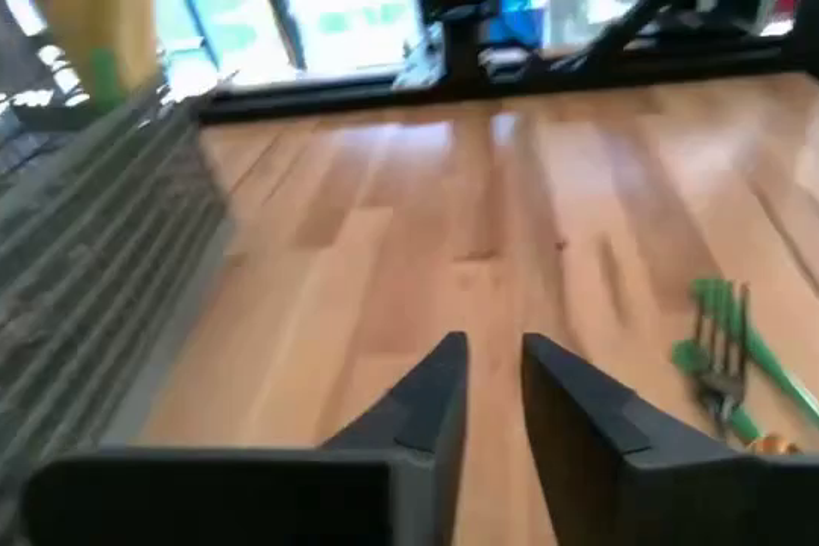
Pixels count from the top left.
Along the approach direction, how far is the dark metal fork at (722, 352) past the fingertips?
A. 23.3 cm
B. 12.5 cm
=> B
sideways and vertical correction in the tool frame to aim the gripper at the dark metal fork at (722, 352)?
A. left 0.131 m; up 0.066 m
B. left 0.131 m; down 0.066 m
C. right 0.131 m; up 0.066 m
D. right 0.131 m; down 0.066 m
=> D
